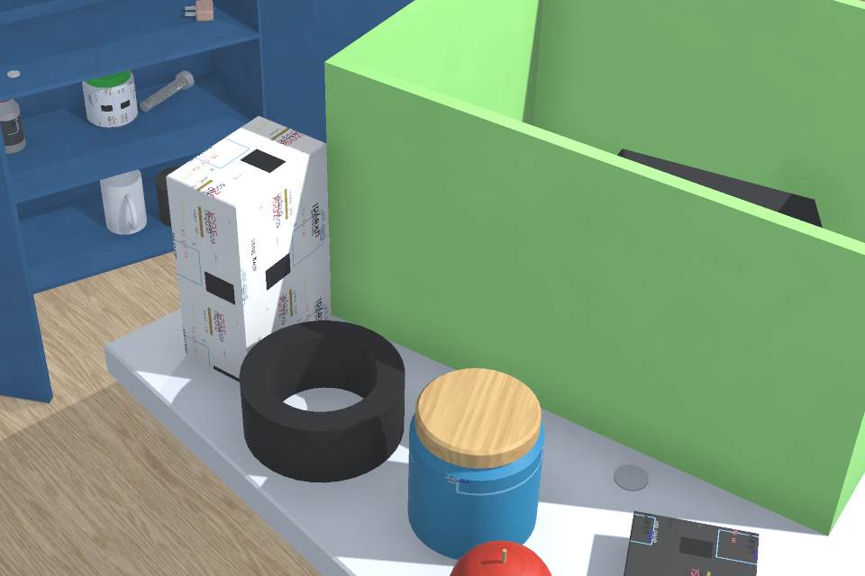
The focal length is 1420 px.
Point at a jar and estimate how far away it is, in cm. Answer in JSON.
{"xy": [474, 461], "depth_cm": 84.5}
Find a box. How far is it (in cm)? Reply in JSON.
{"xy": [250, 240], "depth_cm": 95.4}
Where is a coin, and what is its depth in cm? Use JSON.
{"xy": [631, 477], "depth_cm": 96.2}
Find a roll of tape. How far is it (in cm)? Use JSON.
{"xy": [320, 434], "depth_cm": 92.6}
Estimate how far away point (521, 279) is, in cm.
96.0
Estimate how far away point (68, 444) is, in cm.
216.0
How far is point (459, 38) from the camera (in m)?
1.086
